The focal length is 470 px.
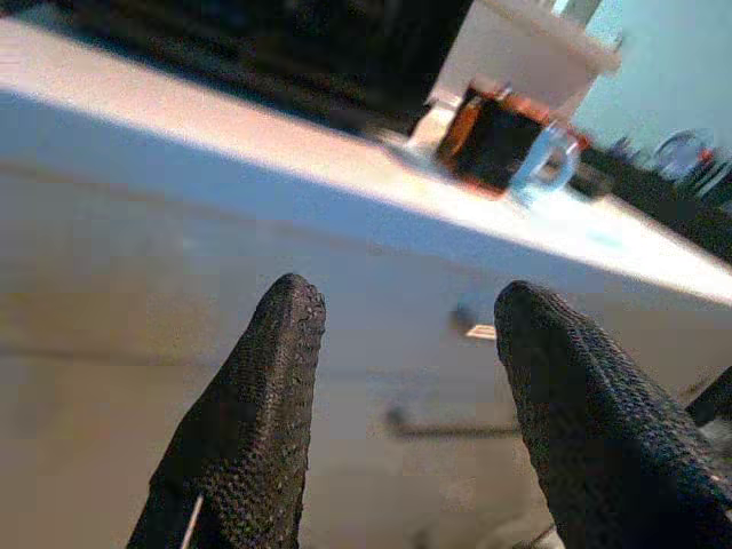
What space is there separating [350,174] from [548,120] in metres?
0.217

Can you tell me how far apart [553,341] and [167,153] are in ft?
0.702

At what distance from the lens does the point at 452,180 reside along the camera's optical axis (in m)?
0.410

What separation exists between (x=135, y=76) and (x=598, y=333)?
304mm

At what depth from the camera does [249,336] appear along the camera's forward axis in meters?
0.077

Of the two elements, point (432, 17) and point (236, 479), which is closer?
point (236, 479)

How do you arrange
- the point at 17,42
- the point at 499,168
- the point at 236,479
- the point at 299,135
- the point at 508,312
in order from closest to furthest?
1. the point at 236,479
2. the point at 508,312
3. the point at 17,42
4. the point at 299,135
5. the point at 499,168

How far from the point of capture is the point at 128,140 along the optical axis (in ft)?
0.727

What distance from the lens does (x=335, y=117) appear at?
0.385 metres

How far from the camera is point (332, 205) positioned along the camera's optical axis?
0.278 metres

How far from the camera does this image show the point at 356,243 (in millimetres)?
298

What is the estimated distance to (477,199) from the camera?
391 mm

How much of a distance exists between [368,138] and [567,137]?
0.720 feet

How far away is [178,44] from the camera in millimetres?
316

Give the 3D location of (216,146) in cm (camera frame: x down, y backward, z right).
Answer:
(-6.6, -24.1, -7.9)

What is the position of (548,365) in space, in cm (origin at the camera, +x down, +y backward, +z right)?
(1.5, -7.6, 2.9)

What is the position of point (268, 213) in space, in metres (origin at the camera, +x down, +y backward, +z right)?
(-0.035, -0.267, -0.058)

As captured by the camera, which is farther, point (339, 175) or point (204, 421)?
point (339, 175)

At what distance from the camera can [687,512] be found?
5.4 cm

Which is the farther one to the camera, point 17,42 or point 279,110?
point 279,110

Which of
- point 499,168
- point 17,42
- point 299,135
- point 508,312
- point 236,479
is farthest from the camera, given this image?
point 499,168

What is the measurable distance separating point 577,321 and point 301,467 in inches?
1.96

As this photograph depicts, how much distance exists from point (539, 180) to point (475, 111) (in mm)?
131
